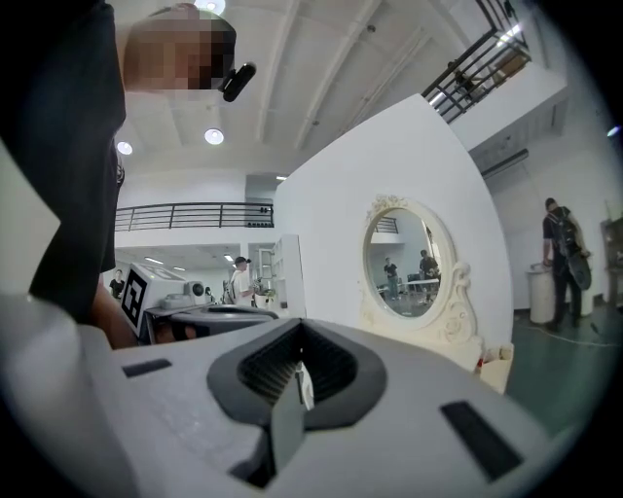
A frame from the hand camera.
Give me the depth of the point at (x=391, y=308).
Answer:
Around 0.74 m
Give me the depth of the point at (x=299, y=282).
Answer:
Around 2.06 m
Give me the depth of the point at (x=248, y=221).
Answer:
Around 4.04 m
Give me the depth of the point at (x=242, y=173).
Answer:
Around 4.51 m
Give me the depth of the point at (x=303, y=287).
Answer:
Around 2.05 m
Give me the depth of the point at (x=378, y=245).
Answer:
Around 0.86 m
